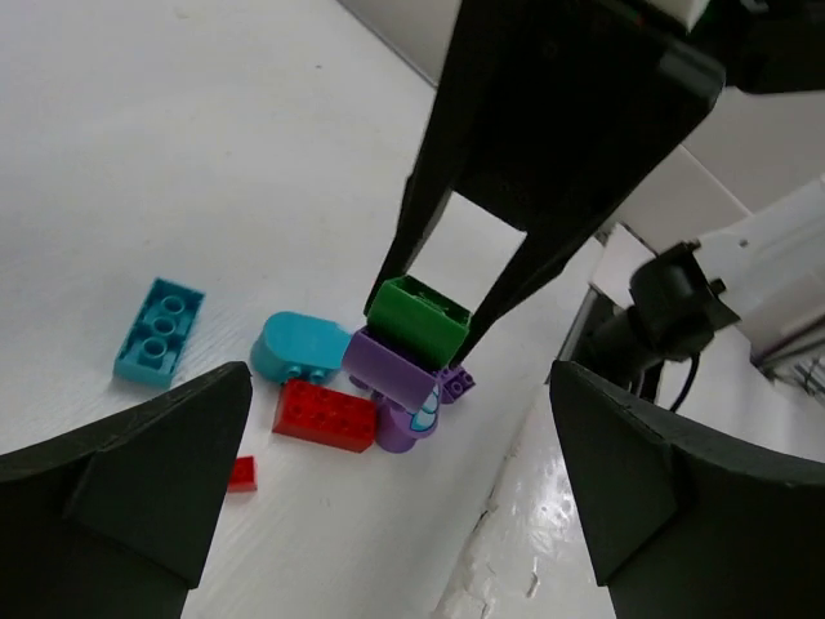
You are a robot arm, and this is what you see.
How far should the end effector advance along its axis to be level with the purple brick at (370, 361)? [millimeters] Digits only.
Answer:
17
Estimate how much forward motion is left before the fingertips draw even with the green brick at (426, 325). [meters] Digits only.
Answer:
0.023
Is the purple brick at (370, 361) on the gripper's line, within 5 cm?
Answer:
Yep
